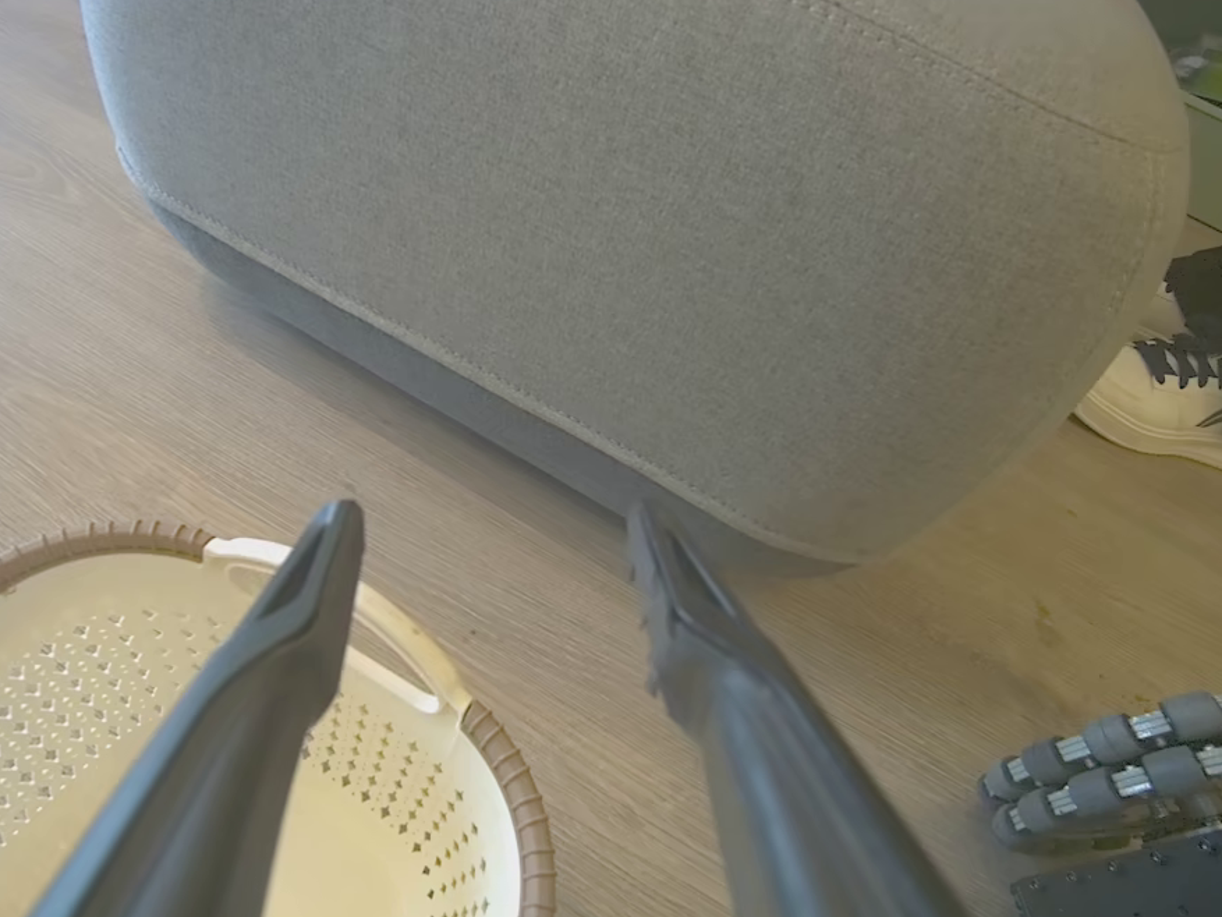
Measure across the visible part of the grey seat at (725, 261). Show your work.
True span ≈ 51.9 cm
Edge pixels: (204, 261), (1165, 261)
Span in pixels = 1165 - 204 = 961 px
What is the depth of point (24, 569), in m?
0.243
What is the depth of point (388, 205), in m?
0.354
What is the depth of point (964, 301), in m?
0.258
